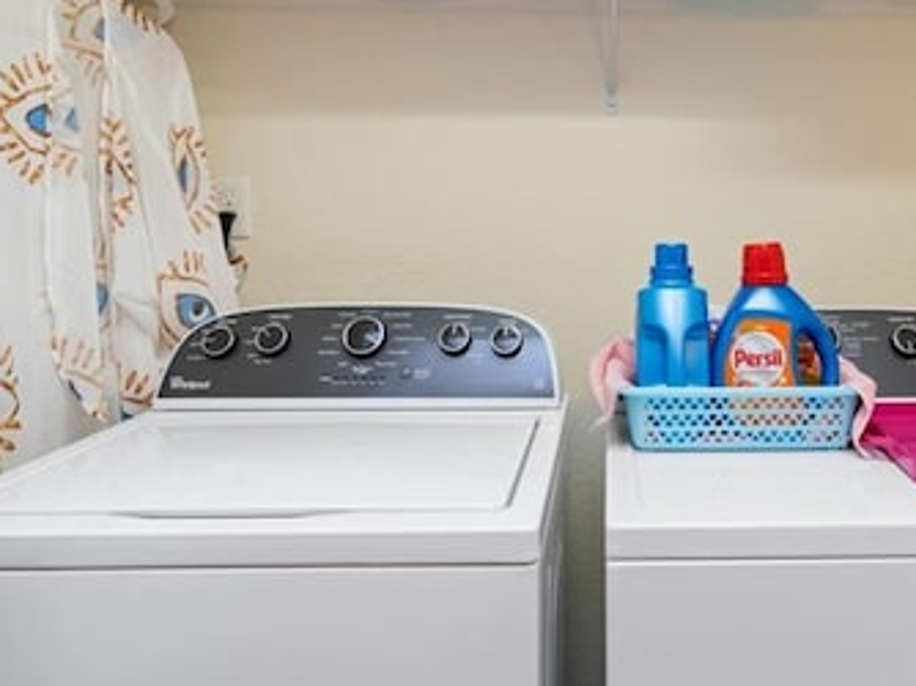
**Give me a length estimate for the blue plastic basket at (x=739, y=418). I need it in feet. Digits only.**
0.8

